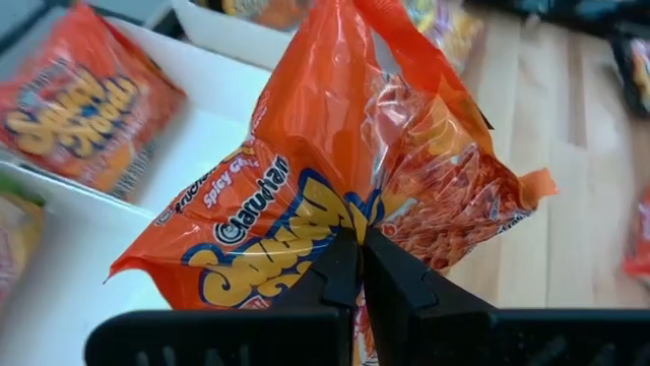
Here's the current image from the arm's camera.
(1) I wonder if point [98, 96] is further away from the camera than point [496, 292].
A: No B: Yes
Solution: A
(2) What is the range offset of point [243, 54] behind point [212, 163]?
A: 5.8cm B: 11.3cm C: 3.0cm D: 1.5cm
Solution: A
(3) So how far away from us is point [38, 252] in this picture?
A: 26.2cm B: 12.7cm
Solution: A
